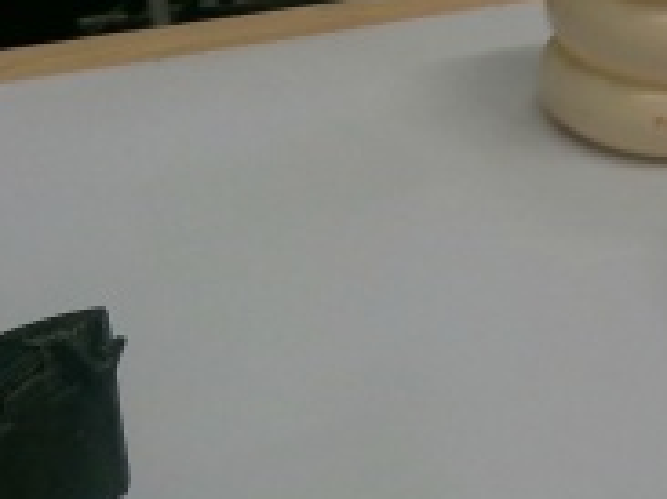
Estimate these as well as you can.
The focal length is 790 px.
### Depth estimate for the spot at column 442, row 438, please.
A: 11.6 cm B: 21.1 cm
B: 21.1 cm

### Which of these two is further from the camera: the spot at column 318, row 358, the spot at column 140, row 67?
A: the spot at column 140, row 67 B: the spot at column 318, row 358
A: the spot at column 140, row 67

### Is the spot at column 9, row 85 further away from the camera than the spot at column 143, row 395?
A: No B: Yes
B: Yes

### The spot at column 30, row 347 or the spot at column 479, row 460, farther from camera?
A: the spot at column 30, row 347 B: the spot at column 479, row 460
B: the spot at column 479, row 460

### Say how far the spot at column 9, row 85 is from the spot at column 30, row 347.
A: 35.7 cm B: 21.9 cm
A: 35.7 cm

